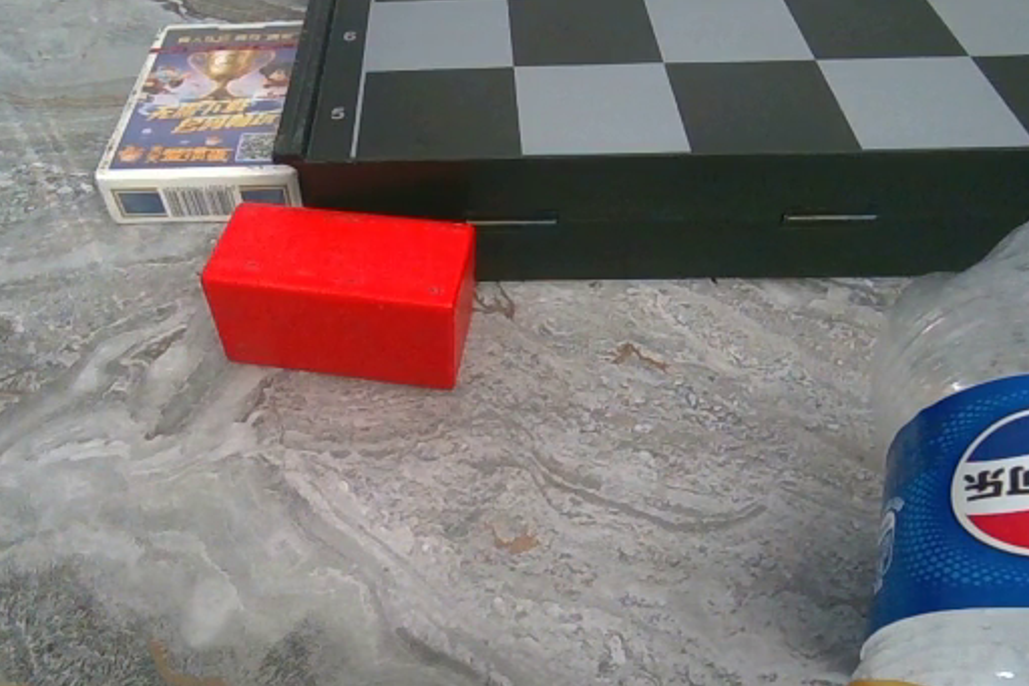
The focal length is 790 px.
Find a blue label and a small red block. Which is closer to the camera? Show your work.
Blue label: at (967, 522), depth: about 11.8 cm
Small red block: at (364, 296), depth: about 17.8 cm
Compare the depths: 11.8 < 17.8
Answer: blue label
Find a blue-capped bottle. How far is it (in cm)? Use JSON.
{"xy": [963, 391], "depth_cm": 13.3}
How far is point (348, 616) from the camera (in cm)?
16.2
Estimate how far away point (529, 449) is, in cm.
18.5
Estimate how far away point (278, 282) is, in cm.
18.1
